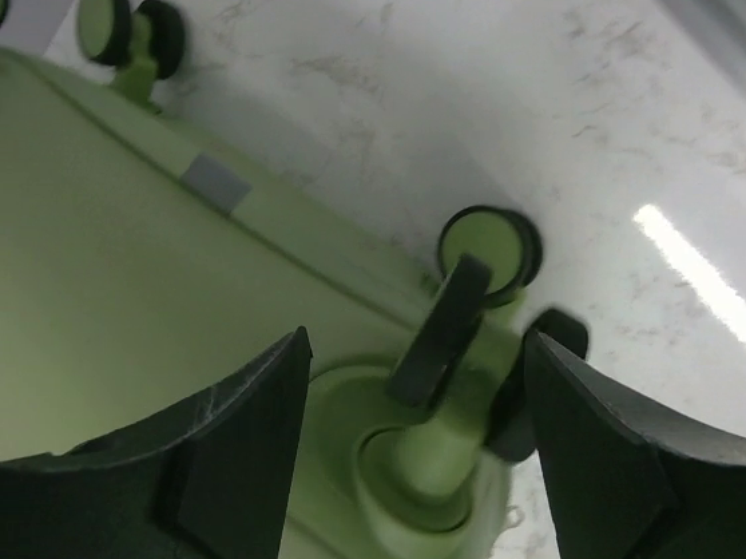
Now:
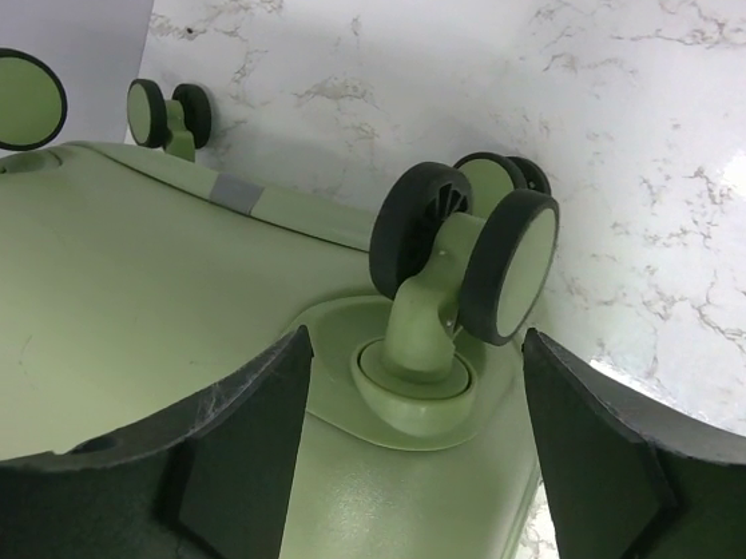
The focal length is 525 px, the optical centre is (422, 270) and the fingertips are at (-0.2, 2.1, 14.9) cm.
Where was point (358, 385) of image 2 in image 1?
[355, 484]
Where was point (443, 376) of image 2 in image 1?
[442, 502]
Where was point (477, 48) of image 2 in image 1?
[510, 89]
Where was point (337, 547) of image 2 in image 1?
out of view
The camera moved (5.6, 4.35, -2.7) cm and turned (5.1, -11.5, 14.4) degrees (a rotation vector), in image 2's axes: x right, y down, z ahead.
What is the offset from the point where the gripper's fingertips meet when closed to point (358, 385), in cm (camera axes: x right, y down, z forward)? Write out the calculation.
In image 1: (355, 484)
Lens distortion: small
Corrected for the turn = (355, 484) rotated by (-5.1, 11.5, -14.4) degrees = (523, 539)
Shift in x = 523 − 358 = 165 px
Pixels from centre = 523 − 422 = 101 px
Depth = (focal length × move right − pixels from centre × move ahead) ÷ shift = (525 × 5.6 − 101 × (-2.7)) ÷ 165 = (2940 − (-272.7)) ÷ 165 = 3212.7 ÷ 165 = 19.5 cm
Right of the camera = (x − centre x) × depth ÷ focal length = (358 − 422) × 19.5 ÷ 525 = -2.4 cm
Down from the camera = (y − centre y) × depth ÷ focal length = (385 − 270) × 19.5 ÷ 525 = 4.3 cm
Offset = (right, down, depth) − fingertips = (-2.4, 4.3, 19.5) − (-0.2, 2.1, 14.9) = (-2.2, 2.2, 4.6) cm
Between the fingers? no
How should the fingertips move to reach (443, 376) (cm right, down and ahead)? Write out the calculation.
In image 1: (442, 502)
Lens distortion: small
Corrected for the turn = (442, 502) rotated by (-5.1, 11.5, -14.4) degrees = (621, 544)
Shift in x = 621 − 443 = 178 px
Pixels from centre = 621 − 422 = 199 px
Depth = (focal length × move right − pixels from centre × move ahead) ÷ shift = (525 × 5.6 − 199 × (-2.7)) ÷ 178 = (2940 − (-537.3)) ÷ 178 = 3477.3 ÷ 178 = 19.5 cm
Right of the camera = (x − centre x) × depth ÷ focal length = (443 − 422) × 19.5 ÷ 525 = 0.8 cm
Down from the camera = (y − centre y) × depth ÷ focal length = (376 − 270) × 19.5 ÷ 525 = 3.9 cm
Offset = (right, down, depth) − fingertips = (0.8, 3.9, 19.5) − (-0.2, 2.1, 14.9) = (1.0, 1.8, 4.6) cm
Between the fingers? no
